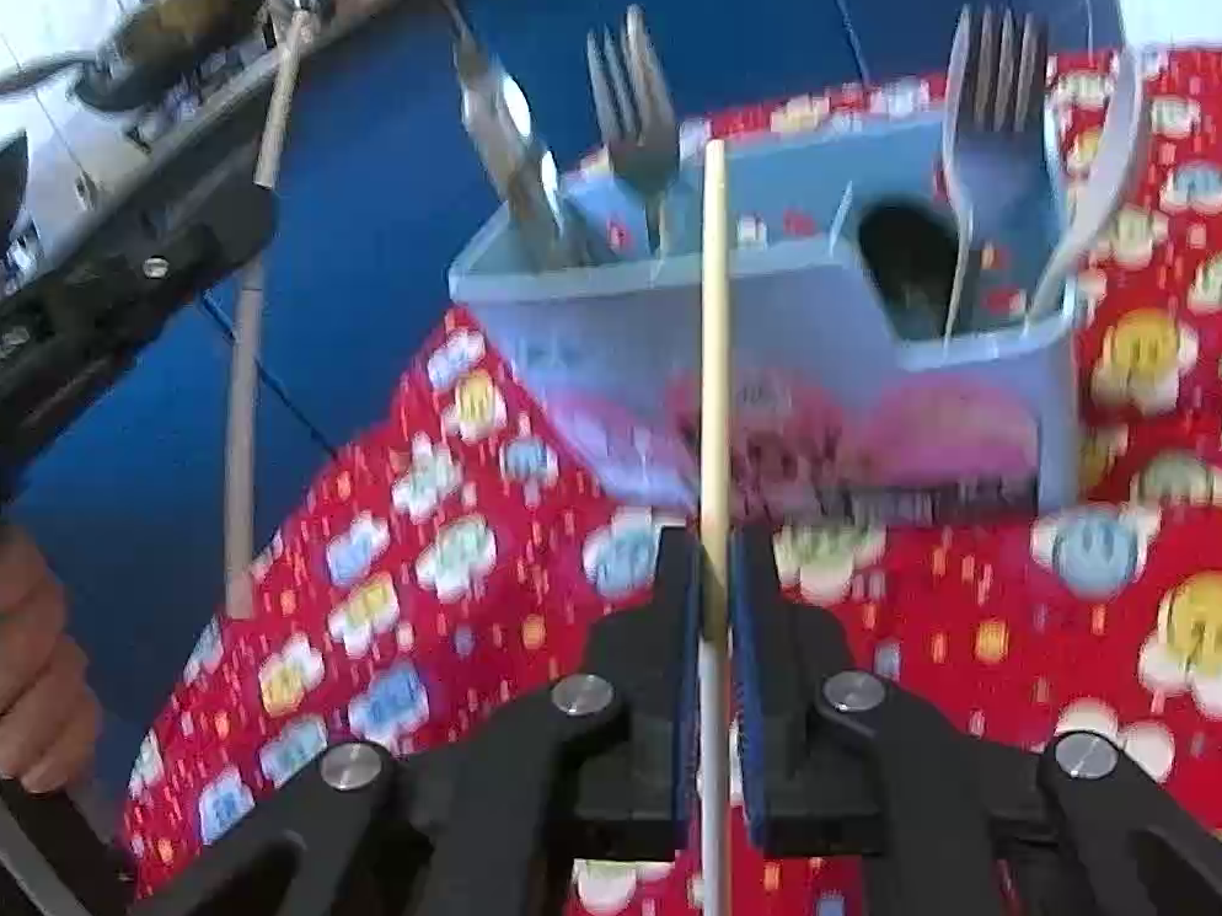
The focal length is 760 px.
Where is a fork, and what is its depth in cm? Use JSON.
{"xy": [626, 76], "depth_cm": 22.4}
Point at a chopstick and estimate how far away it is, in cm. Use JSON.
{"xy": [714, 381], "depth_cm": 13.1}
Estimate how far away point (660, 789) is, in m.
0.070
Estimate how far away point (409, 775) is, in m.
0.068
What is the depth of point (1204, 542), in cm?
17.6
